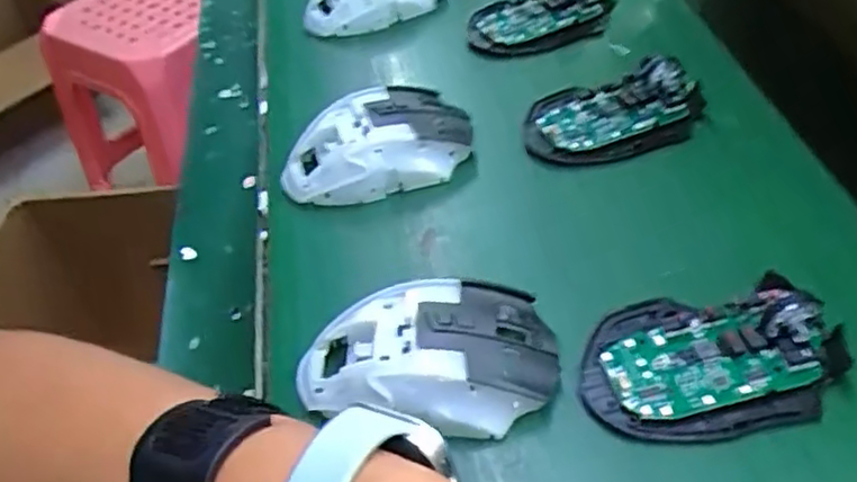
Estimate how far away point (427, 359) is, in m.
0.320
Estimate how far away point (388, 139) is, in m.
0.441
